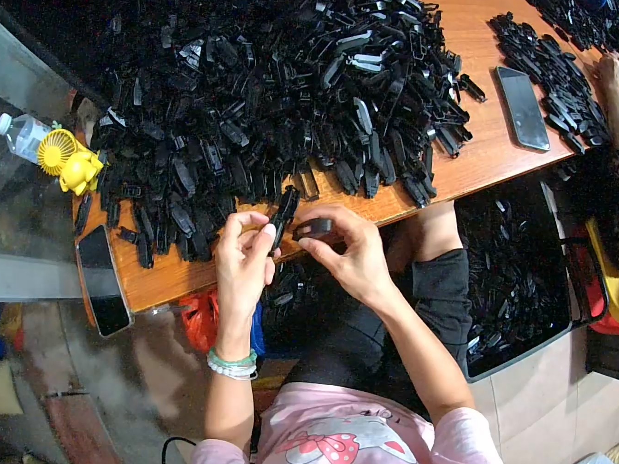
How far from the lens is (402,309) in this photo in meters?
0.286

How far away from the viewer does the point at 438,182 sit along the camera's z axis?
343mm

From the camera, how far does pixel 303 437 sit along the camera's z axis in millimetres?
266

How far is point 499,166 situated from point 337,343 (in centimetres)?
43.0

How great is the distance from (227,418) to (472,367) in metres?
0.632

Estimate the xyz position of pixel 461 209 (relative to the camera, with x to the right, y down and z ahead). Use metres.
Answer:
(0.428, -0.068, 0.715)

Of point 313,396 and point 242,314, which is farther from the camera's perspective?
point 313,396

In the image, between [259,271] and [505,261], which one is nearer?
[259,271]

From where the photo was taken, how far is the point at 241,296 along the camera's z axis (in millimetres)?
273

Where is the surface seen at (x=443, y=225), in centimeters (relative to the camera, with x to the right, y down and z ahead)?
(23.7, -1.3, 46.6)

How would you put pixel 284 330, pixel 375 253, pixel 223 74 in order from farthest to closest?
1. pixel 284 330
2. pixel 223 74
3. pixel 375 253

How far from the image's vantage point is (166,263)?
1.181ft

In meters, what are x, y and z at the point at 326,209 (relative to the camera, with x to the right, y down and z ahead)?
(0.017, -0.023, 0.290)

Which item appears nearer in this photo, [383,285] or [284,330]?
[383,285]

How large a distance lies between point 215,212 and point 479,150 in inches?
14.76

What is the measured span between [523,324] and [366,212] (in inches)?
25.51

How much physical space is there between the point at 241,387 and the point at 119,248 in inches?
11.16

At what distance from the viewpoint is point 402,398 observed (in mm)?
390

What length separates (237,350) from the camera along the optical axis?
0.285 metres

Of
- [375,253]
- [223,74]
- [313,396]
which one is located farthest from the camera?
[313,396]

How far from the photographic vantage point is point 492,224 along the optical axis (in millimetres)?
686

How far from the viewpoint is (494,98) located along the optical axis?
0.359 meters

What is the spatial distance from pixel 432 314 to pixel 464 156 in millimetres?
246
